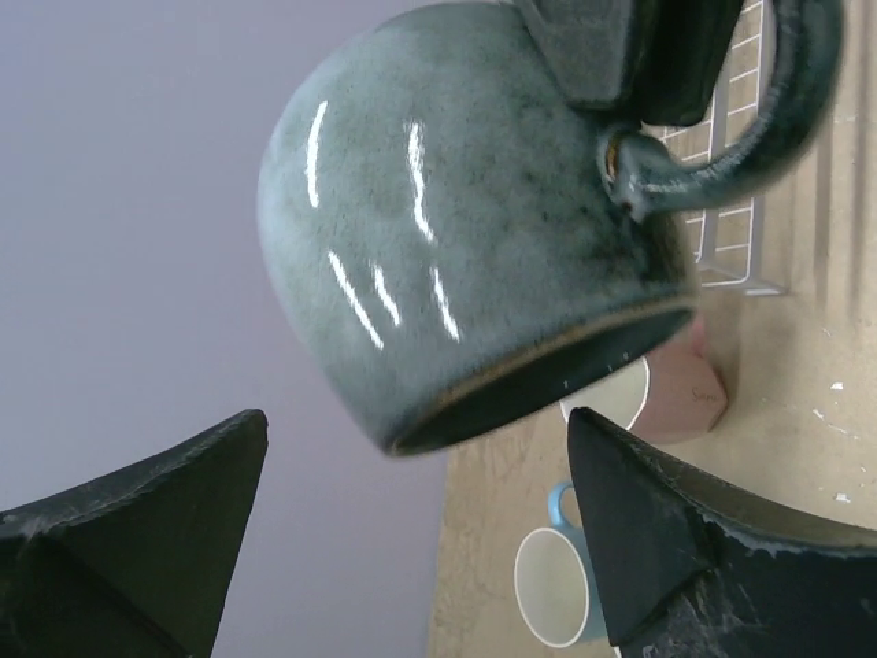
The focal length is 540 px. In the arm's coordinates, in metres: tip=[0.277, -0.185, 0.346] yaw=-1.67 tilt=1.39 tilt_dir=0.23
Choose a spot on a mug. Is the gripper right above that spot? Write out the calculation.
Mug: pixel (555, 588)
Where the gripper would land: right of the image
Offset right in the image ≈ -0.234 m
Offset up in the image ≈ -0.068 m
Image right, in the arm's axes = (cos(yaw), sin(yaw)) = (cos(-1.67), sin(-1.67)) = (-0.099, -0.995)
Image up, in the arm's axes = (-sin(yaw), cos(yaw)) = (0.995, -0.099)
Move = offset right · image right + offset up · image up = -0.234 · (-0.099, -0.995) + (-0.068) · (0.995, -0.099) = (-0.044, 0.240) m
Goal = tip + move = (0.277, -0.185) + (-0.044, 0.240) = (0.233, 0.055) m
Length of the move = √((-0.044)² + 0.240²) = 0.244 m
Lined up (within 0.02 m)? 0.244 ≥ 0.02, so no
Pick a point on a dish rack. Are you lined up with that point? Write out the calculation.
Dish rack: pixel (729, 233)
Where the gripper would land: right of the image
Offset right in the image ≈ -0.073 m
Offset up in the image ≈ 0.201 m
Image right, in the arm's axes = (cos(yaw), sin(yaw)) = (cos(-1.67), sin(-1.67)) = (-0.099, -0.995)
Image up, in the arm's axes = (-sin(yaw), cos(yaw)) = (0.995, -0.099)
Move = offset right · image right + offset up · image up = -0.073 · (-0.099, -0.995) + 0.201 · (0.995, -0.099) = (0.207, 0.053) m
Goal = tip + move = (0.277, -0.185) + (0.207, 0.053) = (0.484, -0.132) m
Length of the move = √(0.207² + 0.053²) = 0.214 m
Lined up (within 0.02 m)? 0.214 ≥ 0.02, so no
